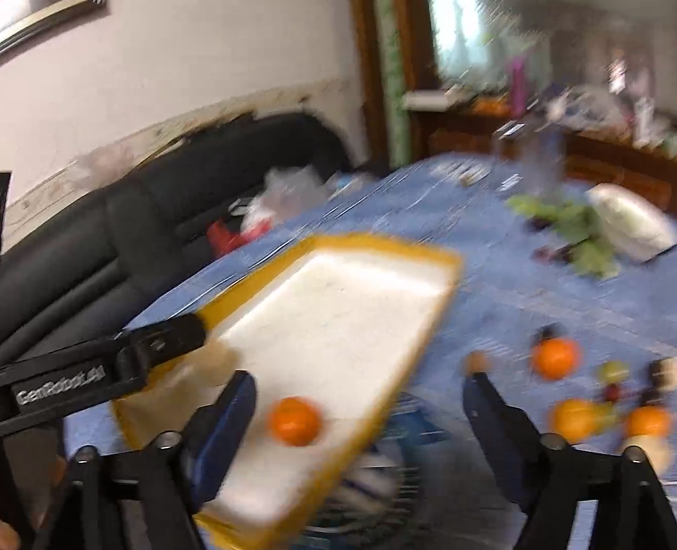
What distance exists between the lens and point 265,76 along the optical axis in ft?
4.04

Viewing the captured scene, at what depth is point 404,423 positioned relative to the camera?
198 millimetres

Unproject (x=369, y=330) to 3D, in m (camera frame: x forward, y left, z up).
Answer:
(0.283, -0.028, -0.049)

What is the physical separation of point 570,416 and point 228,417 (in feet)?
0.66

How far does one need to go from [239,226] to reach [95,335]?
0.61 meters

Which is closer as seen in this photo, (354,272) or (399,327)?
(399,327)

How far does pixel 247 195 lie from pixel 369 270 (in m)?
0.87

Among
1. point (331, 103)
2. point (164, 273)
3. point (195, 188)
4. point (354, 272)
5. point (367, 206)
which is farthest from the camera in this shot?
point (331, 103)

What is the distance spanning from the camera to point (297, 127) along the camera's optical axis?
1.21 meters

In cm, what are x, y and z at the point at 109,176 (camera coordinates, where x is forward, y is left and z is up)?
(81.7, 76.1, 33.0)

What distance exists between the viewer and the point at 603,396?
16.9 centimetres

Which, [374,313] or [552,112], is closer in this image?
[374,313]

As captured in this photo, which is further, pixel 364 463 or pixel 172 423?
pixel 172 423

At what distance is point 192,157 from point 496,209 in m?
0.97

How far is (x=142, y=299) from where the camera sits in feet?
2.76

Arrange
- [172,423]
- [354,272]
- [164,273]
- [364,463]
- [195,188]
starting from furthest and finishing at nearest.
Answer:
[195,188], [164,273], [354,272], [172,423], [364,463]

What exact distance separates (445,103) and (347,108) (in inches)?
27.59

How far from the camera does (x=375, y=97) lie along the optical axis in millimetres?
1395

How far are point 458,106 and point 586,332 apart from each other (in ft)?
3.62

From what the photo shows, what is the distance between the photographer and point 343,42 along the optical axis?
1419mm

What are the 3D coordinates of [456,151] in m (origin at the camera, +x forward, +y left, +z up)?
(1.175, -0.473, 0.512)

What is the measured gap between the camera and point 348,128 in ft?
5.33

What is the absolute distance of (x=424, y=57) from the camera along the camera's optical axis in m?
1.15
